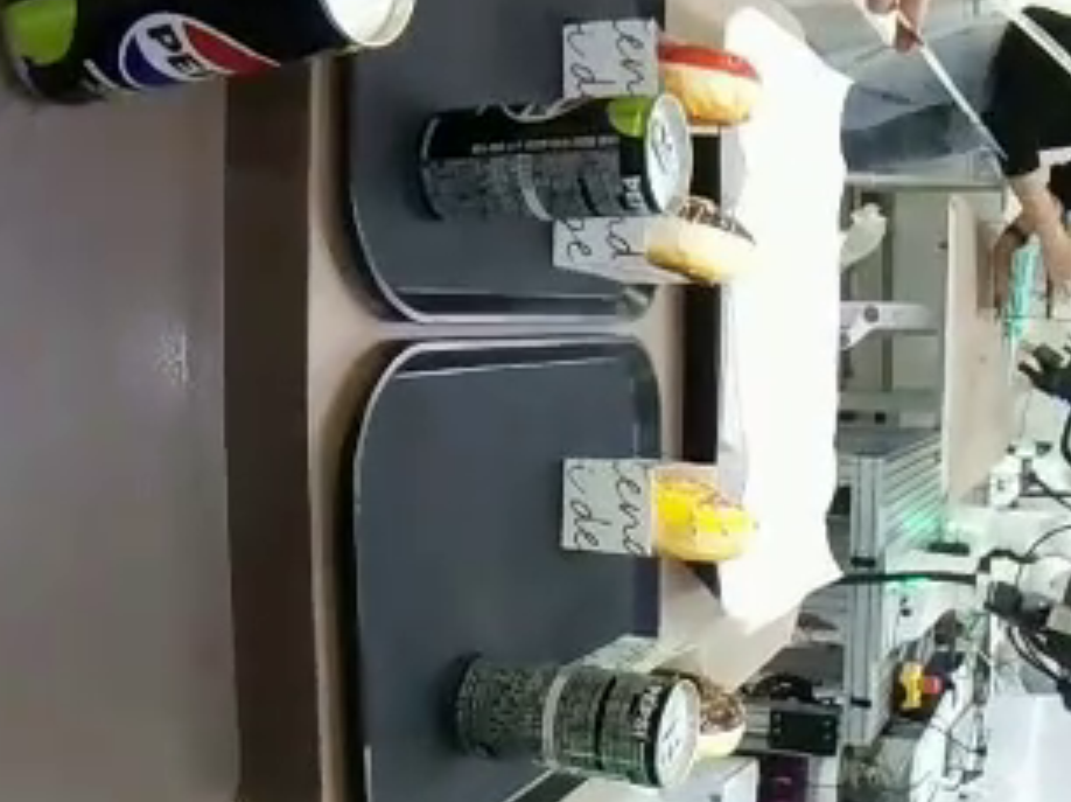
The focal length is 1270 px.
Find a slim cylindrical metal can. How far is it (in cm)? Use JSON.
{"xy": [589, 719], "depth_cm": 57.0}
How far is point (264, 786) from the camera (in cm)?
46.7
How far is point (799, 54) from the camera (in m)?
0.937
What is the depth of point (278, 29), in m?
0.292
